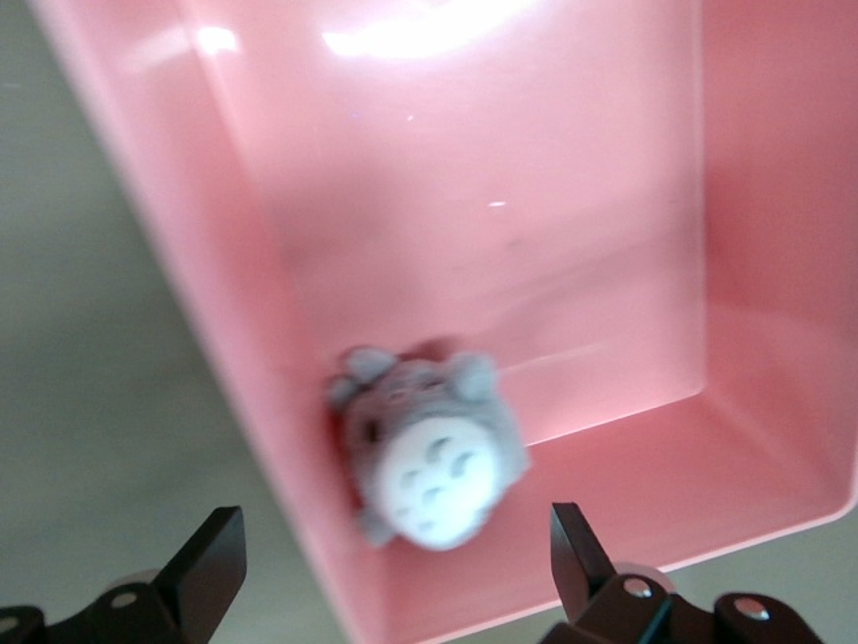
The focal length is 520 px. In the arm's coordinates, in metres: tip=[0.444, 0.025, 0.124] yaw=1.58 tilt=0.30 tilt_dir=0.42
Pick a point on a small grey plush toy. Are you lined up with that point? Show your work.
Small grey plush toy: at (436, 450)
Going straight down, the gripper lands at: (380, 354)
Gap right in the picture ~ 0.021 m
Gap up in the picture ~ -0.020 m
Picture right, in the arm's axes = (cos(yaw), sin(yaw)) = (cos(1.58), sin(1.58)) = (-0.009, 1.000)
Picture up, in the arm's axes = (-sin(yaw), cos(yaw)) = (-1.000, -0.009)
Move = gap right * picture right + gap up * picture up = 0.021 * (-0.009, 1.000) + (-0.020) * (-1.000, -0.009) = (0.020, 0.021) m
New position = tip + move = (0.444, 0.025) + (0.020, 0.021) = (0.464, 0.046) m
Length of the move = sqrt(0.020**2 + 0.021**2) = 0.029 m
Lined up (within 0.02 m)? 0.029 >= 0.02, so no
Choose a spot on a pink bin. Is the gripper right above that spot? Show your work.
Pink bin: at (597, 193)
Going straight down, the gripper lands at: (380, 354)
Gap right in the picture ~ 0.115 m
Gap up in the picture ~ 0.077 m
Picture right, in the arm's axes = (cos(yaw), sin(yaw)) = (cos(1.58), sin(1.58)) = (-0.009, 1.000)
Picture up, in the arm's axes = (-sin(yaw), cos(yaw)) = (-1.000, -0.009)
Move = gap right * picture right + gap up * picture up = 0.115 * (-0.009, 1.000) + 0.077 * (-1.000, -0.009) = (-0.078, 0.114) m
New position = tip + move = (0.444, 0.025) + (-0.078, 0.114) = (0.366, 0.139) m
Length of the move = sqrt((-0.078)**2 + 0.114**2) = 0.138 m
Lined up (within 0.02 m)? 0.138 >= 0.02, so no
